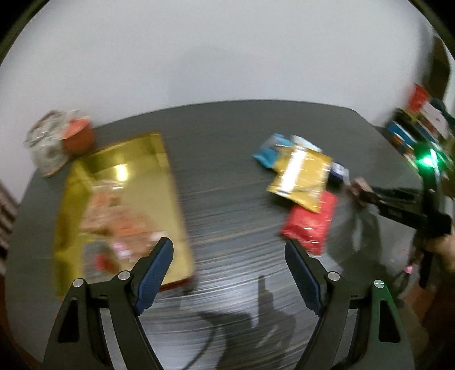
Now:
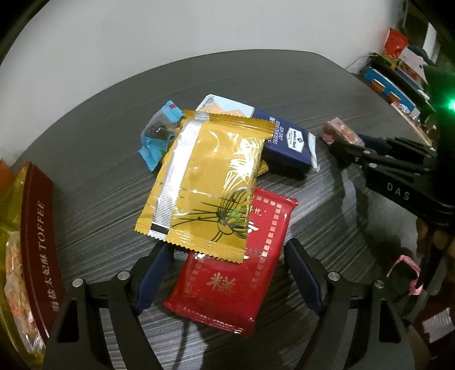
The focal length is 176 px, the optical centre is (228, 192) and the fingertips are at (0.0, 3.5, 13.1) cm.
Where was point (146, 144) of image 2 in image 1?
[266, 153]
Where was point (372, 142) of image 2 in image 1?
[383, 191]
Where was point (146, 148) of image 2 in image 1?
[264, 155]
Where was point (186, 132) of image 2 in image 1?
[295, 154]
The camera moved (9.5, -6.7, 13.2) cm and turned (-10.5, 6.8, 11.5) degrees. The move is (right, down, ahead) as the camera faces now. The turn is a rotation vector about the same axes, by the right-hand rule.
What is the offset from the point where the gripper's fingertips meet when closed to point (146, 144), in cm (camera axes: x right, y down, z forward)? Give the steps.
Same point in image 1: (266, 153)
Lens distortion: too large to triangulate
Estimated depth ≈ 15.1 cm
Right of the camera ≈ -7.8 cm
Down from the camera ≈ -4.7 cm
Offset = (right, down, depth) − fingertips = (-7.8, -4.7, 15.1) − (0.0, 3.5, 13.1) = (-7.8, -8.2, 2.0) cm
Between the fingers? no
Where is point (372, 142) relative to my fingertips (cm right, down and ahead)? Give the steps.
Same point in image 1: (383, 191)
Lens distortion: too large to triangulate
Estimated depth ≈ 14.8 cm
Right of the camera ≈ 16.9 cm
Down from the camera ≈ -5.9 cm
Offset = (right, down, depth) − fingertips = (16.9, -5.9, 14.8) − (0.0, 3.5, 13.1) = (16.9, -9.4, 1.7) cm
Between the fingers? no
